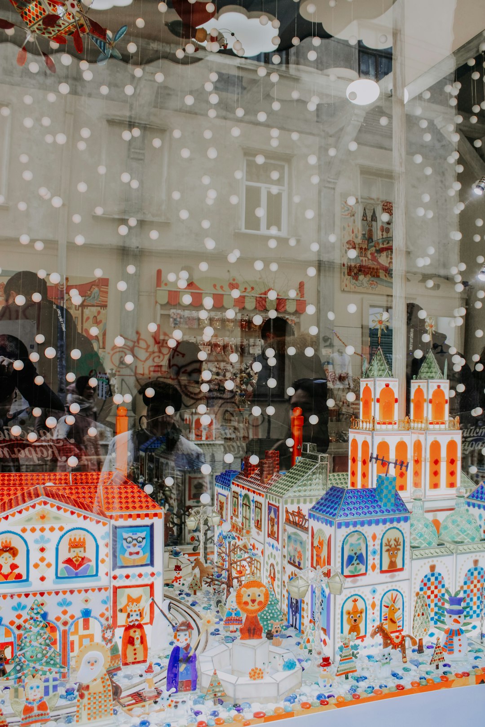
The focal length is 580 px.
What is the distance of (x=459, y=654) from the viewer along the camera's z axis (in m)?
1.73

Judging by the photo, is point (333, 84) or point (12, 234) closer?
point (12, 234)

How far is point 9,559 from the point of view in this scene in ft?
4.93

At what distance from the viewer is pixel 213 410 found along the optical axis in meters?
1.80

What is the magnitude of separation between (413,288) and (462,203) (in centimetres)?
40

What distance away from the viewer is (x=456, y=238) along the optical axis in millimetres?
2146

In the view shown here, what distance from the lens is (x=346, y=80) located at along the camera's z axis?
2.01 metres

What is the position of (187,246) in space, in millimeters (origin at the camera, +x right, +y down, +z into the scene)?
(-170, -366, 1808)

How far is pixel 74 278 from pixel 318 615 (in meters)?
1.21

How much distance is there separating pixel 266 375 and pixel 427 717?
1079 millimetres

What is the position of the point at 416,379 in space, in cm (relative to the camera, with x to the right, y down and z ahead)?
(61, 6, 202)

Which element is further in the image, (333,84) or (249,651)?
(333,84)

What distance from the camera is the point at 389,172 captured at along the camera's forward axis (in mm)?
2055

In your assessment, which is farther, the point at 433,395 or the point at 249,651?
the point at 433,395

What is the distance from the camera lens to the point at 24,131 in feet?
5.55

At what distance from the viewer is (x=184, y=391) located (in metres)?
1.78

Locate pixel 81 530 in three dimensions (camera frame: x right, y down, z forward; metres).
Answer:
(-0.43, 0.45, 1.56)

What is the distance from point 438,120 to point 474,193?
301 millimetres

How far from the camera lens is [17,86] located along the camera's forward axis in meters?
1.69

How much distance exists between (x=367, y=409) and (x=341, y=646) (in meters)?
0.71

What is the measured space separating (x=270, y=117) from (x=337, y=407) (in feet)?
3.23
